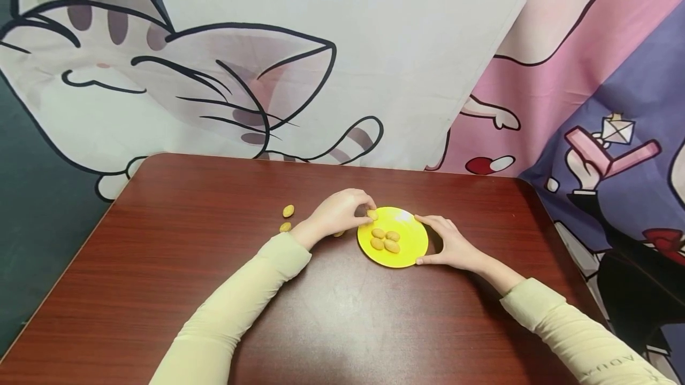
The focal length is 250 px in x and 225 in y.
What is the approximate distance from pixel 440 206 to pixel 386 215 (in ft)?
0.50

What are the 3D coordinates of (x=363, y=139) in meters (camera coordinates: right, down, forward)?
(0.044, -0.137, 0.574)

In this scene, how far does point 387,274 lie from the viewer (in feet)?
1.60

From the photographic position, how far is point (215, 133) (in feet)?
1.86

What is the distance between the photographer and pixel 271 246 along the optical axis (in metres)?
0.39

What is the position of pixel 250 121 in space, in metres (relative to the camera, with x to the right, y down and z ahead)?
(-0.202, -0.172, 0.536)

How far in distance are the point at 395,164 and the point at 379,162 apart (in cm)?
4.2

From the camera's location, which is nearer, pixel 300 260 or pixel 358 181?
pixel 300 260

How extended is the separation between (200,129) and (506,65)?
0.62 metres

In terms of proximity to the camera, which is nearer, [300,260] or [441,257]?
[300,260]

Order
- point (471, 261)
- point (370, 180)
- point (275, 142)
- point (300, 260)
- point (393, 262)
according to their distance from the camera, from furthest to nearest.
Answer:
point (370, 180) > point (275, 142) > point (393, 262) > point (471, 261) > point (300, 260)

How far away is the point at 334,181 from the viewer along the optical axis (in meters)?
0.64

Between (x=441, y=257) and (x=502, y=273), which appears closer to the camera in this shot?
(x=502, y=273)

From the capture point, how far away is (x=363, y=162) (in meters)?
0.65

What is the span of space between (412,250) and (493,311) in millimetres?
186

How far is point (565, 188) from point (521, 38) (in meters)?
0.34

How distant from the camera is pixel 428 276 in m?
0.49

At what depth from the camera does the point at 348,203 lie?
0.45 m

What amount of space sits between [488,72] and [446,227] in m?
0.33

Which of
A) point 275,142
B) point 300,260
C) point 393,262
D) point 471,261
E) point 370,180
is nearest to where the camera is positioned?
point 300,260

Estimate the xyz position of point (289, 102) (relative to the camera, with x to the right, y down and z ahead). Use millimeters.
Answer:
(-107, -199, 495)

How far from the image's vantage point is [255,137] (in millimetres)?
579

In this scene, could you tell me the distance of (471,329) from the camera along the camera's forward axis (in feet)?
1.46
